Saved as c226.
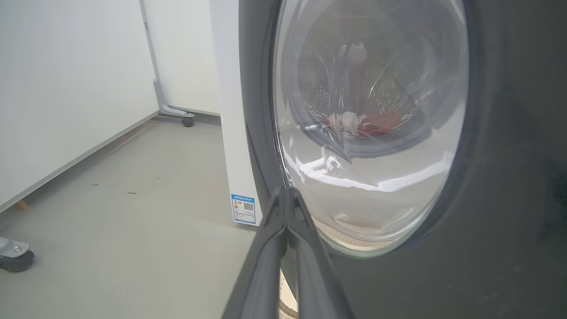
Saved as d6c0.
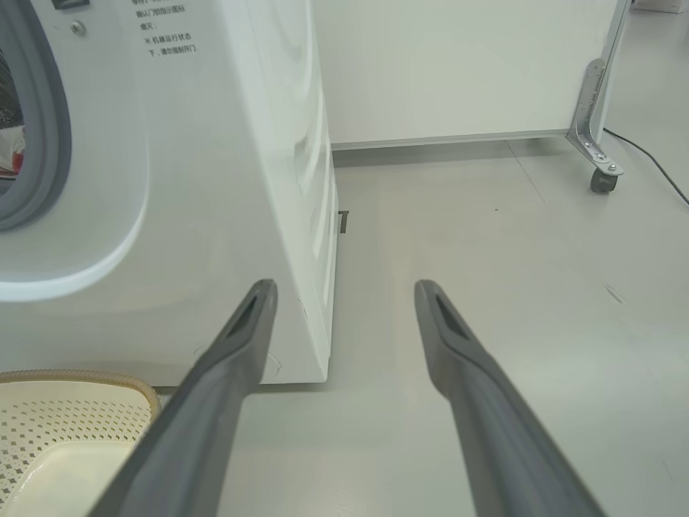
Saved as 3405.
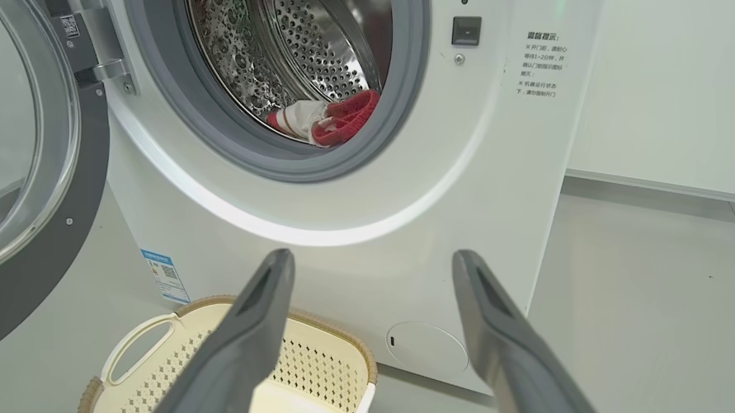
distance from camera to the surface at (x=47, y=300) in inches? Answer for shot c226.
13.2 inches
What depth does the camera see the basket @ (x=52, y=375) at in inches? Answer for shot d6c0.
13.7 inches
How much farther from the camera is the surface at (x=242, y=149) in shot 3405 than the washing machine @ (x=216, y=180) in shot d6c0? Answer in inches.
7.9 inches
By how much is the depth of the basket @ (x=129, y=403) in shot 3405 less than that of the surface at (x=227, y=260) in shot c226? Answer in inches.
3.1 inches
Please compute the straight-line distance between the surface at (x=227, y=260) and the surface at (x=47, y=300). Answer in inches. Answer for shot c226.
12.2 inches
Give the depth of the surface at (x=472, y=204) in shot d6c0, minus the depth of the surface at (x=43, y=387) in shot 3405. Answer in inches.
8.5 inches
